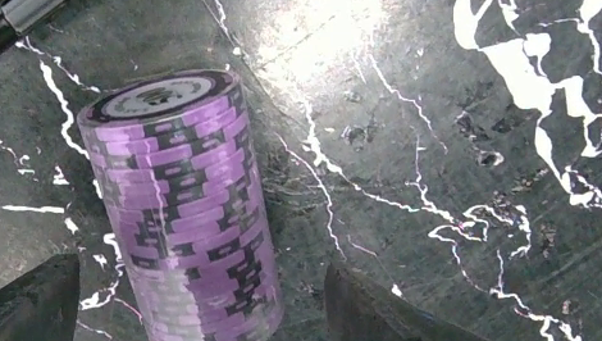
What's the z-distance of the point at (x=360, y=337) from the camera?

about 11.4 cm

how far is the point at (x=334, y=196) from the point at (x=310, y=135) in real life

about 2.3 cm

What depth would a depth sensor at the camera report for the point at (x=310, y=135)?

about 16.7 cm

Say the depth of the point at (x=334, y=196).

about 17.7 cm

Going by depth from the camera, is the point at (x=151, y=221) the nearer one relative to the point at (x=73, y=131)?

yes

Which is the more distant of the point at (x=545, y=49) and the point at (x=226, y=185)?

the point at (x=545, y=49)

